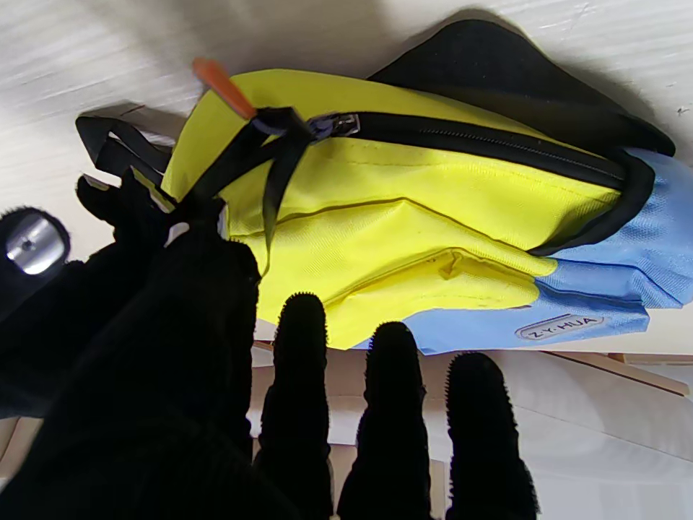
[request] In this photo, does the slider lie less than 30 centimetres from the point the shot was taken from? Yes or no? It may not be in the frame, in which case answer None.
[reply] Yes
